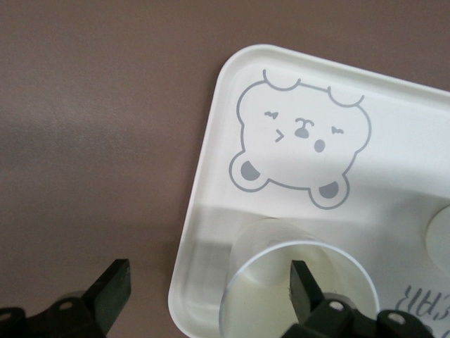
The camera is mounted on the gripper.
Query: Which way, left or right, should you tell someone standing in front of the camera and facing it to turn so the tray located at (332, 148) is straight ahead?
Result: left
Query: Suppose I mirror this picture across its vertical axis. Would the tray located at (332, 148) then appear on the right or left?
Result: left
